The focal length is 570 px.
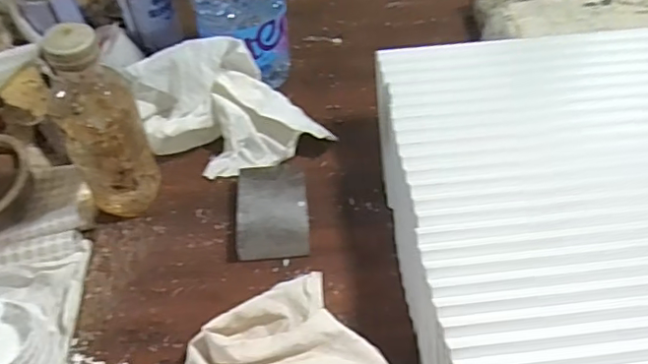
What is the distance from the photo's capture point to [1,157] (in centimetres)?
62.6

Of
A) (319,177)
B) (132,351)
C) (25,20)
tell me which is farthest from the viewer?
(25,20)

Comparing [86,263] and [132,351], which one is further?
[86,263]

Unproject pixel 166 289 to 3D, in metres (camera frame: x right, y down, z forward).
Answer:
(-0.149, 0.102, 0.539)

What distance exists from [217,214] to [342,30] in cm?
34.1

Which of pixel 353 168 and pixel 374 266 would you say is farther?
pixel 353 168

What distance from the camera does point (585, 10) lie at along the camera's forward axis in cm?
63.0

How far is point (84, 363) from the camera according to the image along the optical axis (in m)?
0.50

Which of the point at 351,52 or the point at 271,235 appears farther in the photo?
the point at 351,52

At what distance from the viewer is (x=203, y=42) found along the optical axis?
60.9cm

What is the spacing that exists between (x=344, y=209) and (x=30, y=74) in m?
0.41

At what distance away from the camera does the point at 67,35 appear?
0.45 m

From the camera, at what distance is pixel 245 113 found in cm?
61.3

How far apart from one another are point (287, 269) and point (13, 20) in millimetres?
485

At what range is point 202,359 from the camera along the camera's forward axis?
1.478ft

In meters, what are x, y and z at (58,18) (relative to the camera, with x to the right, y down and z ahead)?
(-0.327, -0.202, 0.702)

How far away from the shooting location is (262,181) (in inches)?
22.80

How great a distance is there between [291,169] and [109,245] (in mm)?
199

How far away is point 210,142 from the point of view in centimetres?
64.6

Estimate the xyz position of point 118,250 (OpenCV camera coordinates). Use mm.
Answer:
(-204, 68, 566)

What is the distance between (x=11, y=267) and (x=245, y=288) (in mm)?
228

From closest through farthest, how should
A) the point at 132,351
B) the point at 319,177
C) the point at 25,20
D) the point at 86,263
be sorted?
the point at 132,351 → the point at 86,263 → the point at 319,177 → the point at 25,20

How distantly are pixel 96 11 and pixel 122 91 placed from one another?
311 mm
